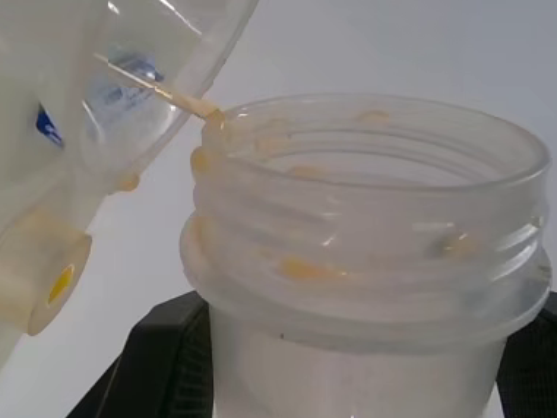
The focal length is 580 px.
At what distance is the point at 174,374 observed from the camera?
0.067 m

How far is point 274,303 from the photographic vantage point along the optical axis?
0.242 ft

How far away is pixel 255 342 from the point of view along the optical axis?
76 millimetres

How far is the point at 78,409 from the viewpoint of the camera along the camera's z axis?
64 millimetres

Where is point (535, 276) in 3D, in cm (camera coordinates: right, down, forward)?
(3.6, 0.9, 7.9)

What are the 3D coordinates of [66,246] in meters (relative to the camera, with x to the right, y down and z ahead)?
(-0.176, 0.031, 0.482)

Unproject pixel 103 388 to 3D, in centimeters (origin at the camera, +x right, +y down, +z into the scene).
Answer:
(-2.0, 2.1, 6.6)

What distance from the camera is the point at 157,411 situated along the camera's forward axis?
0.062 m

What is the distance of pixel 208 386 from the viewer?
0.084 m

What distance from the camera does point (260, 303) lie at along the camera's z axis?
0.074m

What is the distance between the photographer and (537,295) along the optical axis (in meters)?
0.078

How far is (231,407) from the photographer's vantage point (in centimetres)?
8.8
